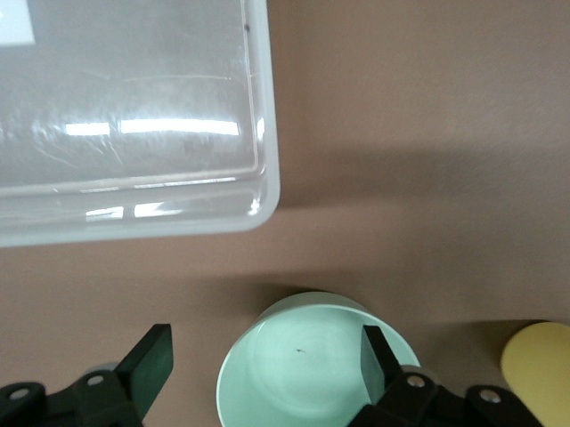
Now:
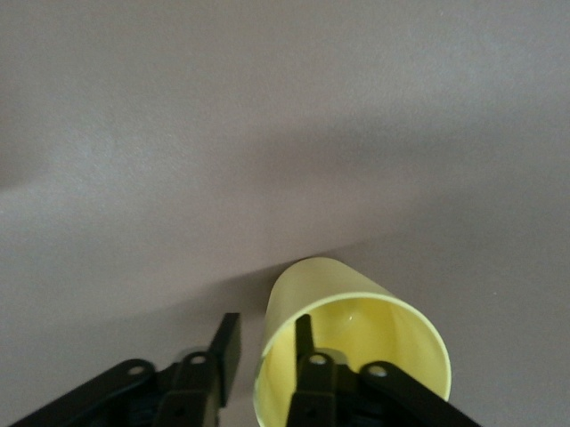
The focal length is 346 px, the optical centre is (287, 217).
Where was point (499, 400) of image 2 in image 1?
out of view
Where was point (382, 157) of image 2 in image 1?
out of view
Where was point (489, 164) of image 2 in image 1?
out of view
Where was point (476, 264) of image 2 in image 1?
out of view
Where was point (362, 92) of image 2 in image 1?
out of view
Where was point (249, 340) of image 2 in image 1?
[473, 375]
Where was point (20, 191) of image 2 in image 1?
[341, 215]
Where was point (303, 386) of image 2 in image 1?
on the gripper
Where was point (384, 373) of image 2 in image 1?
on the gripper
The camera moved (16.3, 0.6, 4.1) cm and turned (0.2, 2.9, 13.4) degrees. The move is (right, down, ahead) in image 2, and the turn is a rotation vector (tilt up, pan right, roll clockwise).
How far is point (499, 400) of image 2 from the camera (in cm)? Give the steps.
Same point in image 1: out of view, so can't triangulate
Depth ≈ 22.9 cm
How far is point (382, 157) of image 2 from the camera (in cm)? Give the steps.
Same point in image 1: out of view, so can't triangulate
Depth ≈ 19.5 cm
